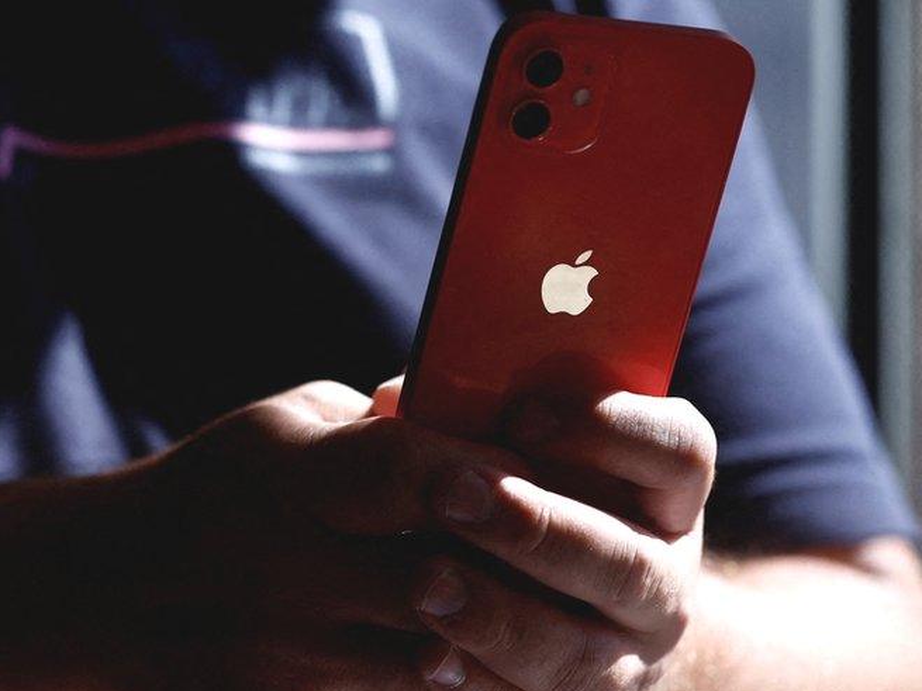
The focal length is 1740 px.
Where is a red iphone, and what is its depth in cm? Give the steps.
Position in the image: (577, 216)
Opposite edges: (468, 435), (666, 30)
Size in pixels = sqrt((666 - 468)^2 + (435 - 30)^2) = 451 px
Real size ≈ 12.2 cm
Depth = focal length * real size / size in pixels = 1740 * 12.2 / 451 = 47.1 cm
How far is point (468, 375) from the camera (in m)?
0.481
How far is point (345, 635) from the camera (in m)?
0.473
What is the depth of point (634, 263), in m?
0.480
